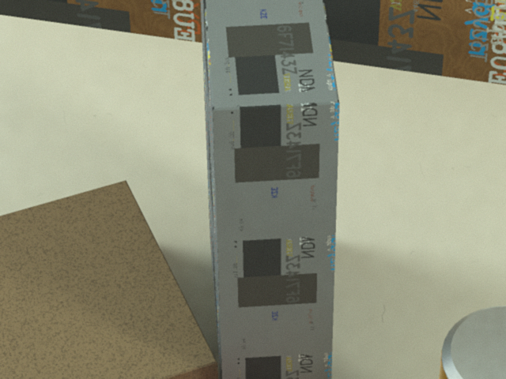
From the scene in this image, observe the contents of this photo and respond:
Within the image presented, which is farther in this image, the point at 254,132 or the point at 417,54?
the point at 417,54

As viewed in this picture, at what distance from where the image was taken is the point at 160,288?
99.4 centimetres

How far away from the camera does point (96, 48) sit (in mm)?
1211

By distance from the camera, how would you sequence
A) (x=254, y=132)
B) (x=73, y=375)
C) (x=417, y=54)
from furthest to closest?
1. (x=417, y=54)
2. (x=73, y=375)
3. (x=254, y=132)

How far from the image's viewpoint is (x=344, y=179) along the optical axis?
1122 mm

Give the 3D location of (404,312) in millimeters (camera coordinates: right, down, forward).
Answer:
(86, 70, 1045)

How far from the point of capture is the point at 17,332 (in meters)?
0.974

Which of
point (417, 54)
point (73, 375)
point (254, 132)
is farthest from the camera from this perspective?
point (417, 54)

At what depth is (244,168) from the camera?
2.768 ft

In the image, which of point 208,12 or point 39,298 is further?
point 39,298

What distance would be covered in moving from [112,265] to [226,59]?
0.673 ft

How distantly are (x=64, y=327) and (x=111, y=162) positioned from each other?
183 millimetres

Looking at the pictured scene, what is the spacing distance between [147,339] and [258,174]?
6.31 inches

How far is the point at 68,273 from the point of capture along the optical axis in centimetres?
100.3

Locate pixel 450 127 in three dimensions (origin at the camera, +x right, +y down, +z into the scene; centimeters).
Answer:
(12.4, -3.9, 115.4)

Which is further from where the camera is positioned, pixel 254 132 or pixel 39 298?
pixel 39 298

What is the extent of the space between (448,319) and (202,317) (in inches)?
5.50

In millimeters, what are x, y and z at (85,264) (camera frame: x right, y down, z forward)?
(-92, 41, 1008)

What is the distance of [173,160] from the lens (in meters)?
1.135

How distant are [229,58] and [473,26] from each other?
0.395m

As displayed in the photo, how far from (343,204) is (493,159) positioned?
101mm

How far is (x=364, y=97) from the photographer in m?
1.174

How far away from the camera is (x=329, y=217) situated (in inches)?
34.27
